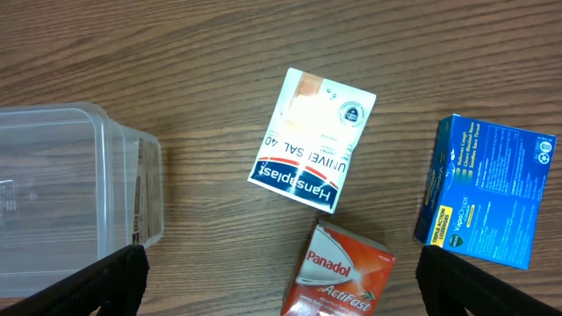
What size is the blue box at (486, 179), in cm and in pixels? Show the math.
Actual size ≈ 11.0 cm
Edge pixels: (470, 255), (498, 125)
Size in the image = √((498 - 470)² + (255 - 125)²) = 133 px
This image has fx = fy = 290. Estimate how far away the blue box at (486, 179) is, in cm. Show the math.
Distance from the camera = focal length × actual size / size in the image = 290 × 11.0 / 133 = 24.0 cm
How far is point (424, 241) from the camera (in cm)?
23.9
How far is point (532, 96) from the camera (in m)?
0.260
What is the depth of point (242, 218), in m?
0.284
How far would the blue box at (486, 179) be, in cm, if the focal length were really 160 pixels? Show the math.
Distance from the camera = focal length × actual size / size in the image = 160 × 11.0 / 133 = 13.2 cm
